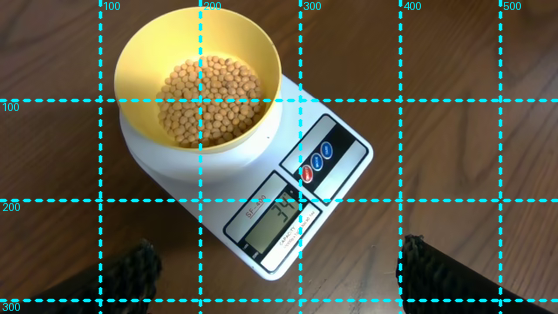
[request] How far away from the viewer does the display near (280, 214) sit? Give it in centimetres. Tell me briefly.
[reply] It's about 24.0 centimeters away.
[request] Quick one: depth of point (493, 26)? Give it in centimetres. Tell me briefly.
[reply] I'd estimate 33.5 centimeters.
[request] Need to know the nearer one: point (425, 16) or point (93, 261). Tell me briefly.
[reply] Point (93, 261).
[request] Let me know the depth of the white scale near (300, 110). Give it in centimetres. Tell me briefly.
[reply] I'd say 26.6 centimeters.
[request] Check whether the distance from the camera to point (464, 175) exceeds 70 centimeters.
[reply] Nope.
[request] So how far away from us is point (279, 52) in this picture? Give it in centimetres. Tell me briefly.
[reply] Estimated at 31.1 centimeters.
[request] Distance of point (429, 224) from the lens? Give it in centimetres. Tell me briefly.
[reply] 26.1 centimeters from the camera.
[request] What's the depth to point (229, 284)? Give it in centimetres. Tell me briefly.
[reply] It's about 23.8 centimeters away.
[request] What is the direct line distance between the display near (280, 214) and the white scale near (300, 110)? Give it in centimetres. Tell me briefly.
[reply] Approximately 9.7 centimeters.
